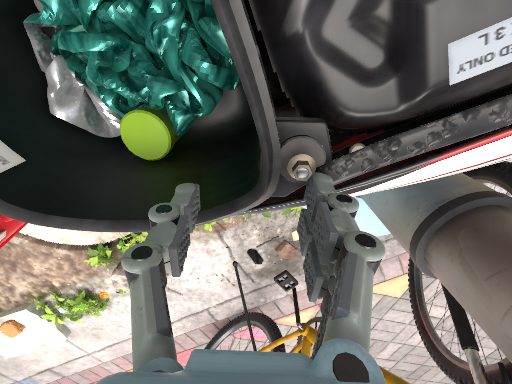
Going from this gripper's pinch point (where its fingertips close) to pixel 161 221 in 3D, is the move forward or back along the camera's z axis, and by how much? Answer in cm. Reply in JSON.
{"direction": "back", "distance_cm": 3.2}

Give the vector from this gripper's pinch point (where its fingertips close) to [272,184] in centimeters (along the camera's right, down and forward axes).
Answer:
(1.4, -1.3, 1.0)

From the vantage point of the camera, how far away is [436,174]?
0.158m

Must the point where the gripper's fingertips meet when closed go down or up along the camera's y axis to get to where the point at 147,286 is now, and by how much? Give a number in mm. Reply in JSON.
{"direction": "down", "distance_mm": 24}

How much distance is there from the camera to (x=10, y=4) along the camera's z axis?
202 millimetres

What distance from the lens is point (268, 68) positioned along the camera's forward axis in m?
0.256

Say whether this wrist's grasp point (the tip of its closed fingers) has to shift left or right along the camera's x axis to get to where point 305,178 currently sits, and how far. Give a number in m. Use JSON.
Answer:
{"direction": "right", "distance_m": 0.031}

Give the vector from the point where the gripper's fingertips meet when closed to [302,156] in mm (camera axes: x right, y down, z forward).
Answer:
(30, -29, -7)

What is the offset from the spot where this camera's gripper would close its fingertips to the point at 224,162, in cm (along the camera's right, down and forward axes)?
(-2.7, -3.7, 8.2)

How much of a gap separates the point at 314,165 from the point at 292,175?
0.047 ft

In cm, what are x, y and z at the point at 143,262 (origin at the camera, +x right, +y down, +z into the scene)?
(-4.2, 2.7, 9.0)

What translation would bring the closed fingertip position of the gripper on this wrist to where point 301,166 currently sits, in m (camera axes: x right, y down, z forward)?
(0.028, -0.023, -0.012)

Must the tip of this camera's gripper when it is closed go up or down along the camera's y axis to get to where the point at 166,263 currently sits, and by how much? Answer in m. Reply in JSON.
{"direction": "down", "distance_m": 0.022}

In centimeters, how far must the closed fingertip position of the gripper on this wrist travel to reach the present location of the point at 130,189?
13.3

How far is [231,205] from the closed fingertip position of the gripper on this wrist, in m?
0.021

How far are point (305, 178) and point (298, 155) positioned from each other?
0.046 feet

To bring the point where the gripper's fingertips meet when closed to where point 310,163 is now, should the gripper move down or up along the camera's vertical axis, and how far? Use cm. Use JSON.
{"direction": "up", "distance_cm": 2.5}

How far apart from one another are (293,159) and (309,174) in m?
0.013

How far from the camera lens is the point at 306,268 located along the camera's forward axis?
0.127 metres

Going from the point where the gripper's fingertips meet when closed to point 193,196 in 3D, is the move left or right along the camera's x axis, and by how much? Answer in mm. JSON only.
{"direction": "left", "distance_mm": 32}
